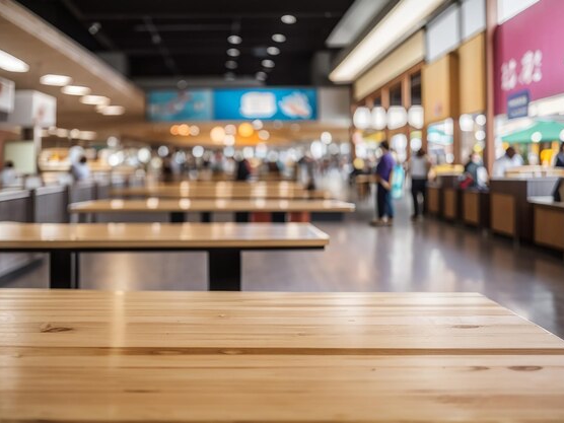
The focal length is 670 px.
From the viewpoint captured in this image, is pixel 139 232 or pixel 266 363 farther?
pixel 139 232

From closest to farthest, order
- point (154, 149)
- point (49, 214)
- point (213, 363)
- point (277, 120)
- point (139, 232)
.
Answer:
point (213, 363), point (139, 232), point (49, 214), point (277, 120), point (154, 149)

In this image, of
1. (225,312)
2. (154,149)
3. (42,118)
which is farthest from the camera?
(154,149)

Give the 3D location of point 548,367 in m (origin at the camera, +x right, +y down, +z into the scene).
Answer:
(0.59, 0.34, 1.50)

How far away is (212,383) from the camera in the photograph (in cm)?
138

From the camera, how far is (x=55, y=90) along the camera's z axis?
15.3 m

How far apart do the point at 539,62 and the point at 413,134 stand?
7239 millimetres

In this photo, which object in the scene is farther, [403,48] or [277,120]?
[277,120]

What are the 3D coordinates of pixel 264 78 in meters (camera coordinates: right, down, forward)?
(-0.74, -5.52, 27.94)

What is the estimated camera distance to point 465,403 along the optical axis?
1287 mm

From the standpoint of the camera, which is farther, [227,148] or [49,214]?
[227,148]

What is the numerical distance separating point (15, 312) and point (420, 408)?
1.30m

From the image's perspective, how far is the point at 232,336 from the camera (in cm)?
178

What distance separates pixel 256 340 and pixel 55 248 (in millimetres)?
2260

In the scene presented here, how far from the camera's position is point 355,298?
231 cm

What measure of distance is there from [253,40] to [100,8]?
18.2 ft

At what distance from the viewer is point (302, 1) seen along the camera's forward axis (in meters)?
14.5

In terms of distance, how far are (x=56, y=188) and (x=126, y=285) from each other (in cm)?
326

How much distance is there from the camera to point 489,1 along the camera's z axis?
433 inches

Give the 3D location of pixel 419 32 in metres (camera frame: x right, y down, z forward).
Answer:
(3.03, -3.93, 14.88)

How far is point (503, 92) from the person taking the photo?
35.4 feet

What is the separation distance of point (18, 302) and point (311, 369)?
1148mm

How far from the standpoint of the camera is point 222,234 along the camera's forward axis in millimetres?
3997
